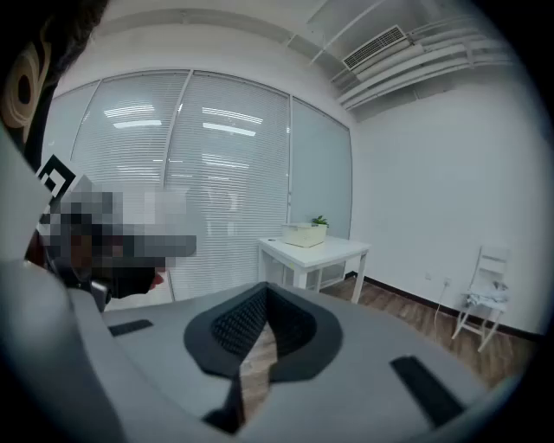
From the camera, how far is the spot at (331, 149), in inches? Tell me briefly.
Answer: 58.3 inches from the camera.
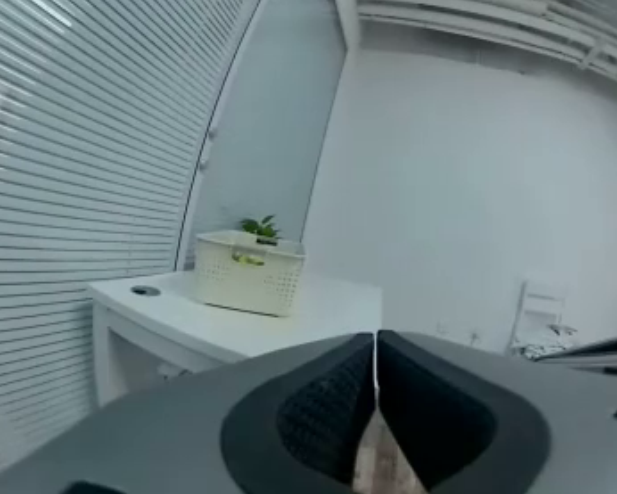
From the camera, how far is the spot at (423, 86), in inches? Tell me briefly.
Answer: 70.7 inches from the camera.
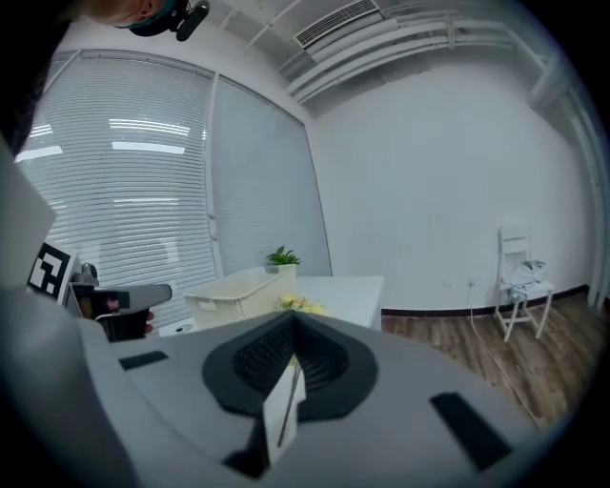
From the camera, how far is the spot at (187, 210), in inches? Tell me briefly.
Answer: 22.1 inches from the camera.
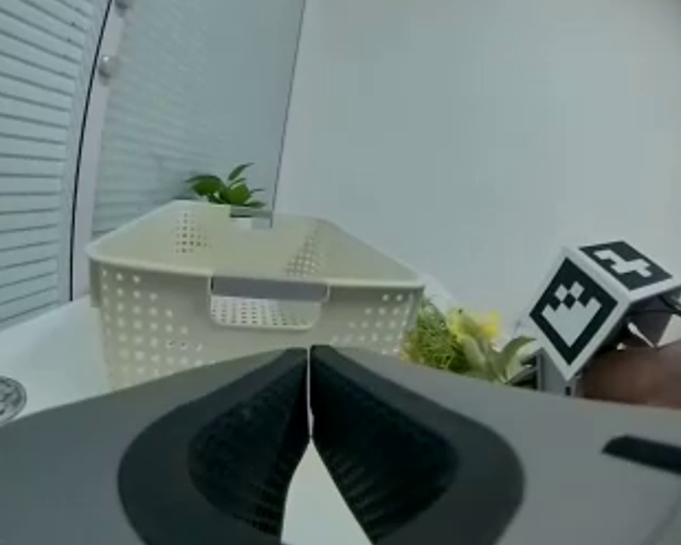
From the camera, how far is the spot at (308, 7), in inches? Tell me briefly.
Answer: 51.2 inches from the camera.
